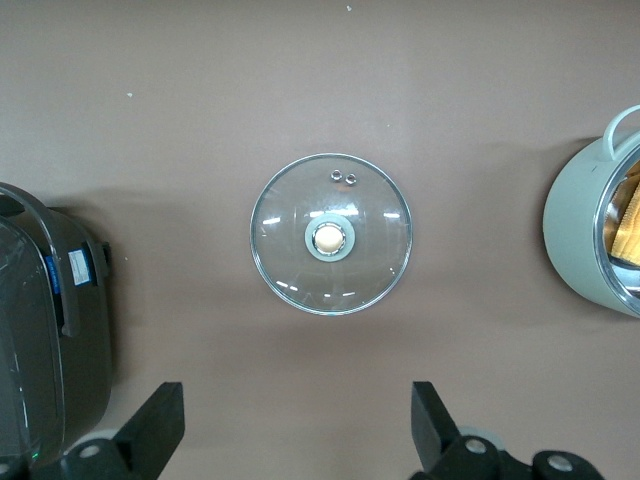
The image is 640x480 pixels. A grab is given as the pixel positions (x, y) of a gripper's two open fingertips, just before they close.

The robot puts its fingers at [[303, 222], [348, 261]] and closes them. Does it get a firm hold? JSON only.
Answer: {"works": true}

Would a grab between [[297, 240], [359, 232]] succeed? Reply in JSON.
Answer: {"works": true}

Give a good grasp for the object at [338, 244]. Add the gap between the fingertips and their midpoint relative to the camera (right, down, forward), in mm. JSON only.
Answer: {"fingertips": [[301, 239], [356, 234]], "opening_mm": 77, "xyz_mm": [8, -10, 545]}

